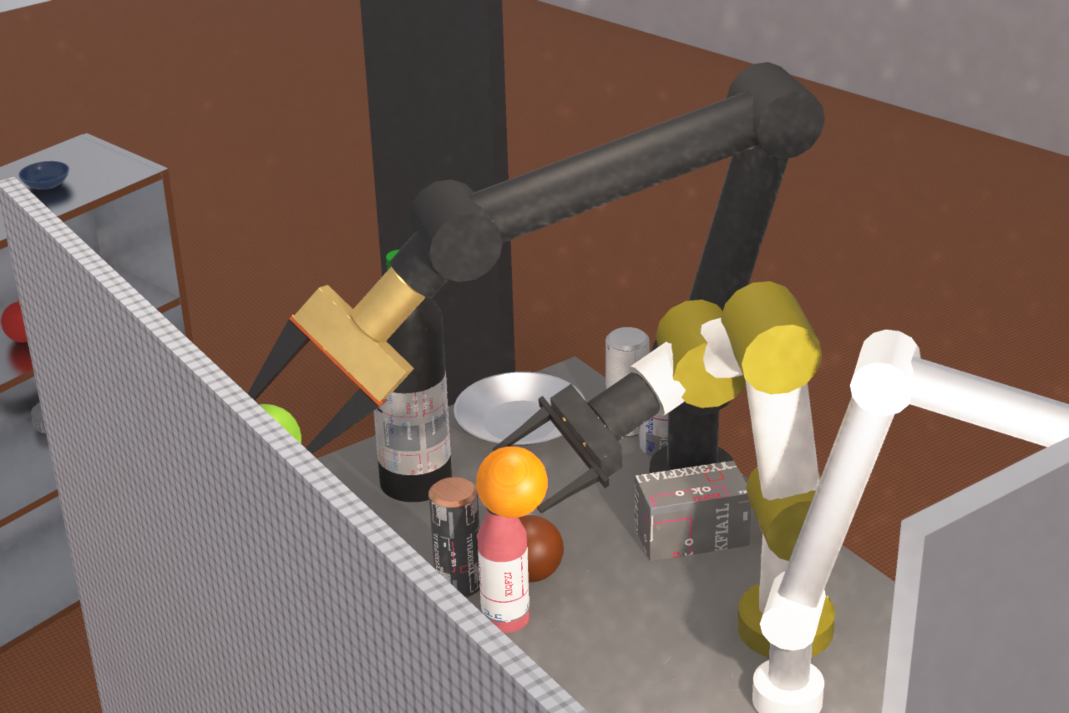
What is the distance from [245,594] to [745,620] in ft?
1.879

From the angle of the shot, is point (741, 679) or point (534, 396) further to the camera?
point (534, 396)

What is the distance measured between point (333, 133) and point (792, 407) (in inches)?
144.97

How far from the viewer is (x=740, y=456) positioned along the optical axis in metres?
3.821

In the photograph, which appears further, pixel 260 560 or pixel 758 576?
pixel 758 576

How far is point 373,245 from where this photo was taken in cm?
466.8

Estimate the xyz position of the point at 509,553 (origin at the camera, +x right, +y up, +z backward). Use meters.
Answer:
(-0.027, -0.207, -1.895)

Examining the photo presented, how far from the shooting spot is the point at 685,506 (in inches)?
79.49

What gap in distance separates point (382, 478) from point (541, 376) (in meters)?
0.290

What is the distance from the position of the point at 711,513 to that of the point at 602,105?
348.1cm

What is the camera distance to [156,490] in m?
1.728

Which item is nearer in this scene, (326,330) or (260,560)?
(260,560)

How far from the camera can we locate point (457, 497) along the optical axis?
1.938 meters

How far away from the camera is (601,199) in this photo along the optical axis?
74.36 inches

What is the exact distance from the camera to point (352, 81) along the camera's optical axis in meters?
5.593

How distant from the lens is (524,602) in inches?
76.46

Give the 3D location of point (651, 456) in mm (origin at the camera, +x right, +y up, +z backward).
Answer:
(143, -123, -2218)
